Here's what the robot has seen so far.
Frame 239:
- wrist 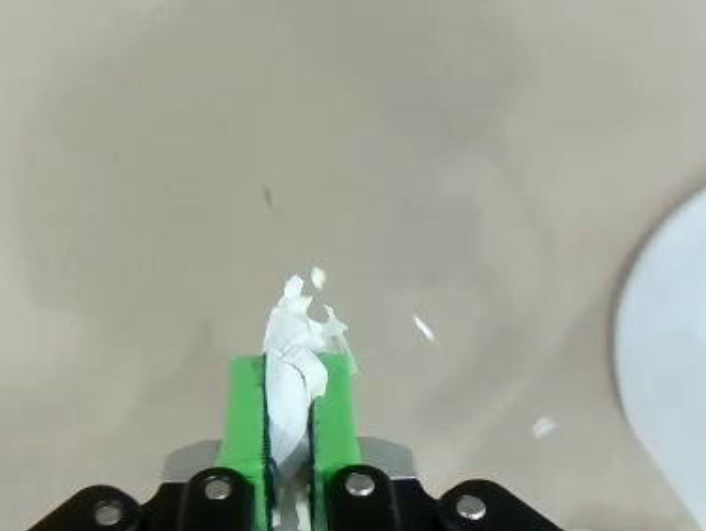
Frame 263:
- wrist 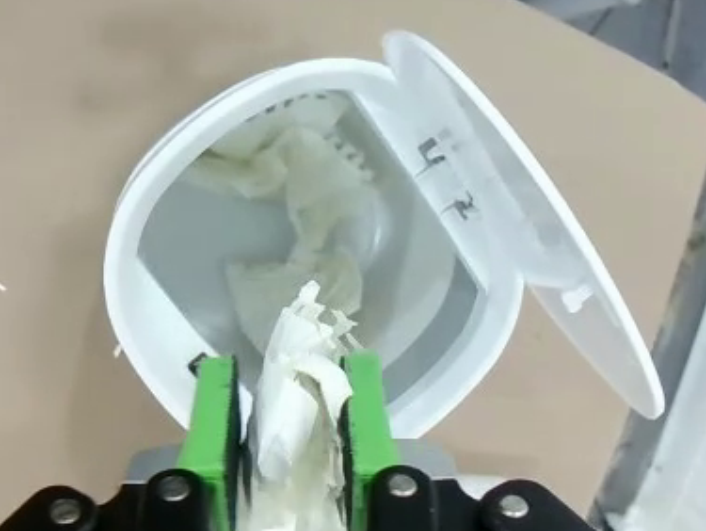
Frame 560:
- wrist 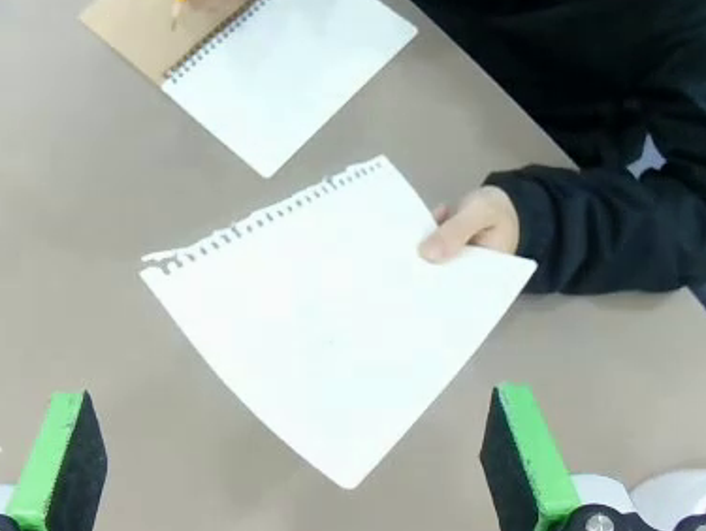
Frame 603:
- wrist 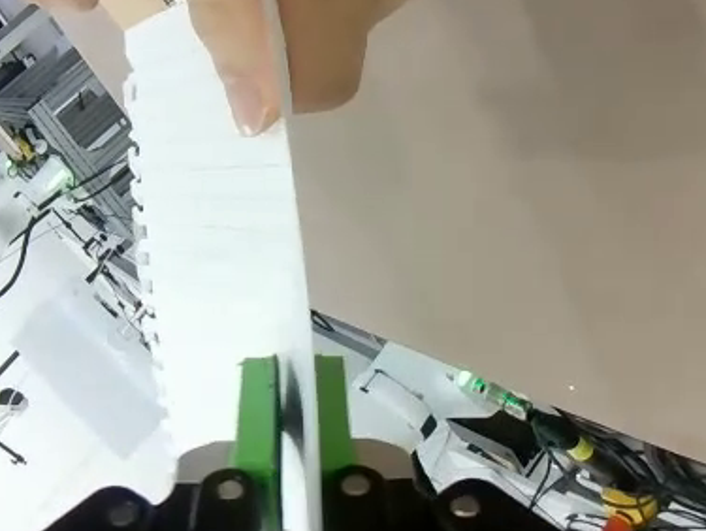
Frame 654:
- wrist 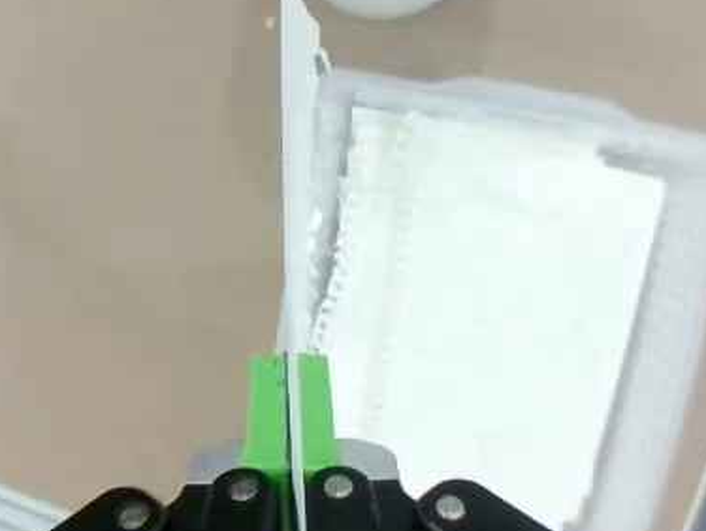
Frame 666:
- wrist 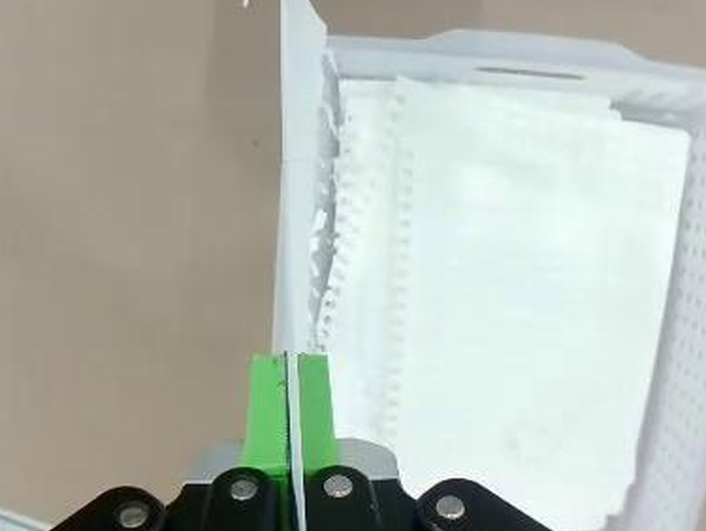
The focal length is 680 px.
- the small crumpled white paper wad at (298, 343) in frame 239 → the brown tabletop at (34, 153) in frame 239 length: 9.4 cm
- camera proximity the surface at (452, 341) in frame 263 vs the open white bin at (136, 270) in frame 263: the open white bin at (136, 270) in frame 263
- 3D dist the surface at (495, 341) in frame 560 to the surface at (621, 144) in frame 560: 37.2 cm
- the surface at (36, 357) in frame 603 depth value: 243.0 cm
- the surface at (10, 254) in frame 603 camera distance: 233.8 cm
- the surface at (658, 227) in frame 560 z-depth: 50.5 cm
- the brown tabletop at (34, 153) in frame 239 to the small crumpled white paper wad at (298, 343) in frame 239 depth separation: 3.2 cm
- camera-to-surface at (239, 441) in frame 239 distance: 11.7 cm
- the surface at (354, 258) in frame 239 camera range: 20.2 cm
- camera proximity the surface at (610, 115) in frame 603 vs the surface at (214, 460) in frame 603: the surface at (214, 460) in frame 603
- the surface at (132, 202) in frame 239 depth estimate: 18.4 cm
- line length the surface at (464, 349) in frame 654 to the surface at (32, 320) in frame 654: 28.5 cm
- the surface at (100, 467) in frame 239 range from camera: 22.4 cm
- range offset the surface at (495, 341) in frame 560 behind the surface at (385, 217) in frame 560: 11.9 cm
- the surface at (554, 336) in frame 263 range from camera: 41.2 cm
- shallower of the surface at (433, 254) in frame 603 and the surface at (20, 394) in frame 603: the surface at (433, 254) in frame 603
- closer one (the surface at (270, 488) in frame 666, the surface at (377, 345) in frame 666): the surface at (270, 488) in frame 666
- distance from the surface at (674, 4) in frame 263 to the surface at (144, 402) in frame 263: 153.9 cm
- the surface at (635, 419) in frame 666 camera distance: 35.4 cm
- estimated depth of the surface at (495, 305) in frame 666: 35.3 cm
